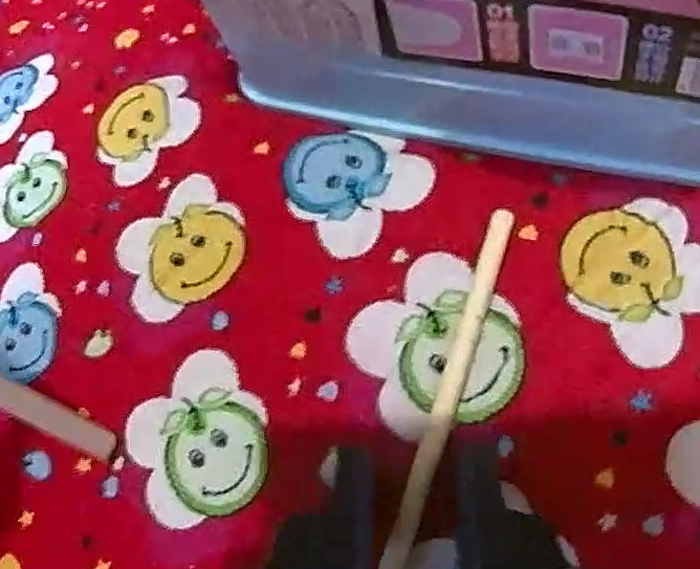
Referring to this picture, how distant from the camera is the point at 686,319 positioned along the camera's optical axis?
12.3 centimetres

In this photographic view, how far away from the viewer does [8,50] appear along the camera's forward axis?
0.765ft

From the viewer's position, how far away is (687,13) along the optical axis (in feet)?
0.307

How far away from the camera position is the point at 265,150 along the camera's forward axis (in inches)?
6.63

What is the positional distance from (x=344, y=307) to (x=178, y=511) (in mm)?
60

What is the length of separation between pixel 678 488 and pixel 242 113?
147mm

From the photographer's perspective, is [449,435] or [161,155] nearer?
[449,435]

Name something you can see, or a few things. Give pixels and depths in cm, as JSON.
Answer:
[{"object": "chopstick", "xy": [461, 331], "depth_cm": 13.4}]

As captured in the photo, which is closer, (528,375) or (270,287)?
(528,375)

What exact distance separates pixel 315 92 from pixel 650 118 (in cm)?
8.4

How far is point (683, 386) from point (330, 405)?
75 millimetres

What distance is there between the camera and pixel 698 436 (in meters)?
0.113

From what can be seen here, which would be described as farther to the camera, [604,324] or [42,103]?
[42,103]

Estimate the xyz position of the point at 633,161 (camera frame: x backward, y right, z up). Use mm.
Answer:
(-138, 66, 29)

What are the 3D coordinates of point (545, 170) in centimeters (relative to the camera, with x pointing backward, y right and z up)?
(-14.6, 4.6, 2.7)

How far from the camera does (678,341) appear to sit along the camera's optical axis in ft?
0.398

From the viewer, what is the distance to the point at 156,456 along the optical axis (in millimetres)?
142

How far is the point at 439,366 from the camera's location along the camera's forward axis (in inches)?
5.26
